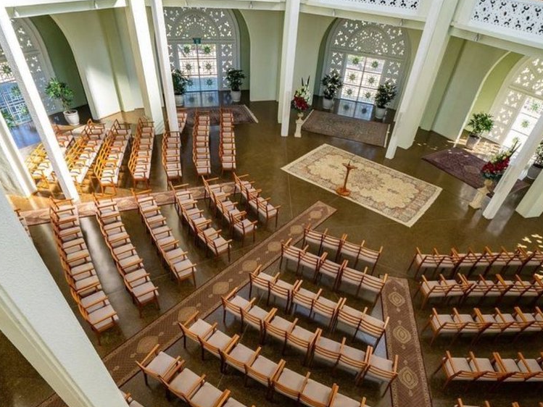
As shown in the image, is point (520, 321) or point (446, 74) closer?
point (520, 321)

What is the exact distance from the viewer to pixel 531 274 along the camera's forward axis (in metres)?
7.37

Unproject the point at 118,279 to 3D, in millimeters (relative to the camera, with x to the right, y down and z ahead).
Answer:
(-2922, 1447, 6229)

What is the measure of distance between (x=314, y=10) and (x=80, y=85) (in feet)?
29.4

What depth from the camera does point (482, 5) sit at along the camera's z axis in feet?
28.9

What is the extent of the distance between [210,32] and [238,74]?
7.32ft

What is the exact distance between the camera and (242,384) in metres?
4.81

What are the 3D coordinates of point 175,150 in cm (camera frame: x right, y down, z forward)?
(-276, -147, 973)

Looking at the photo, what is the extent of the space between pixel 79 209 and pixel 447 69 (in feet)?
38.8

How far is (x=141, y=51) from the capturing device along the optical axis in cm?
975

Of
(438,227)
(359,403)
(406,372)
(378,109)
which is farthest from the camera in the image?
(378,109)

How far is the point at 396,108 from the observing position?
1459 cm

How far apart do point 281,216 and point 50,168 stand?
6481mm

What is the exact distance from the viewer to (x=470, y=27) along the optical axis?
9.06 metres

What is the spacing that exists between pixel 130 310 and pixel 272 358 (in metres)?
2.57

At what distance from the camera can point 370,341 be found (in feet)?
18.6

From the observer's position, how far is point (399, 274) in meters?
6.99

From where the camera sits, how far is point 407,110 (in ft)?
35.1

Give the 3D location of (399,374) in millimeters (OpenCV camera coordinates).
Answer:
(1913, 2619, 5221)

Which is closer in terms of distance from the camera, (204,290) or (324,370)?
(324,370)

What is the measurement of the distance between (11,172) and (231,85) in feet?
28.8

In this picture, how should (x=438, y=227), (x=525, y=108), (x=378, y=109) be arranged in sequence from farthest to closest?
(x=378, y=109) → (x=525, y=108) → (x=438, y=227)

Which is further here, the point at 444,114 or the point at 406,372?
the point at 444,114
